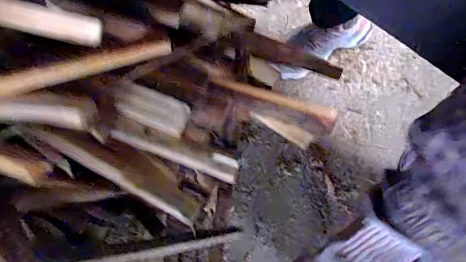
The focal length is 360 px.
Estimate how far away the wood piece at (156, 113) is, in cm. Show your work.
Opposite edges: (112, 89), (189, 119)
Physical span ~ 6.3 cm
Span in pixels = sqrt((189 - 112)**2 + (119 - 89)**2) = 83 px
Distance from the camera = focal length * physical span / span in pixels = 360 * 6.3 / 83 = 27.3 cm
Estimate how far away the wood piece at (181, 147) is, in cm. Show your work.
Opposite edges: (114, 126), (237, 173)
Physical span ~ 9.9 cm
Span in pixels = sqrt((237 - 114)**2 + (173 - 126)**2) = 132 px
Distance from the camera = focal length * physical span / span in pixels = 360 * 9.9 / 132 = 27.0 cm
